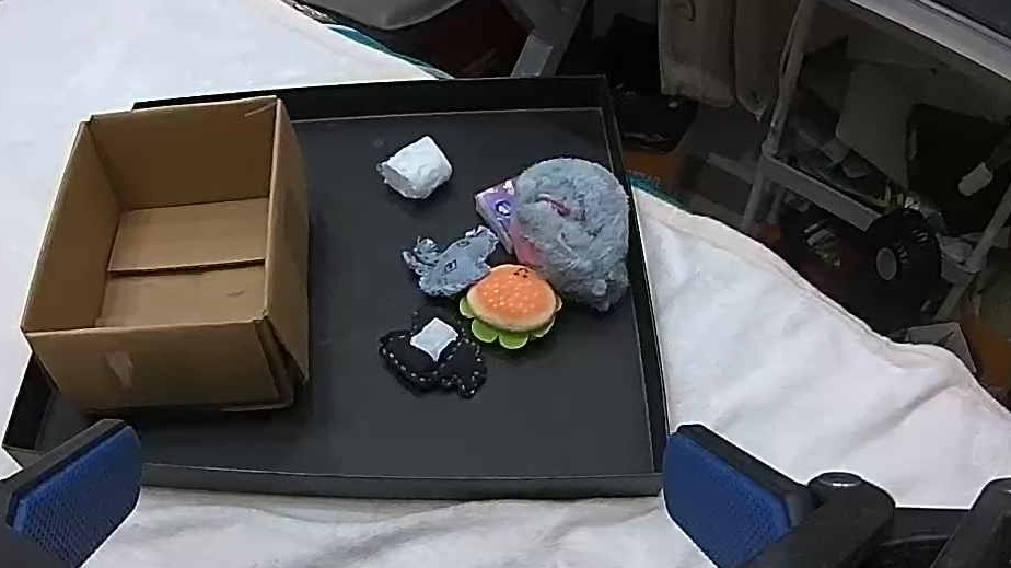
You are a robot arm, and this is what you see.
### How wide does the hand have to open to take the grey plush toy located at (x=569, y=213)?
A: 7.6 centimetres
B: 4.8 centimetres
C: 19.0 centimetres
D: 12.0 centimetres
A

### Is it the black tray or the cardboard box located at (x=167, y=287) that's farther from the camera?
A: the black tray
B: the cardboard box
B

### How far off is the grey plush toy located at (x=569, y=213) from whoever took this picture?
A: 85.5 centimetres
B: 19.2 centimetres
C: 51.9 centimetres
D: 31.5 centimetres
C

